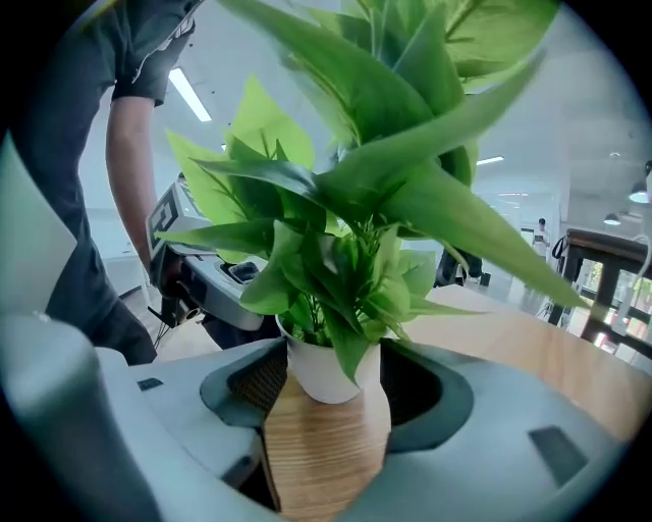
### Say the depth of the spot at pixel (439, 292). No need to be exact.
Around 18 inches.

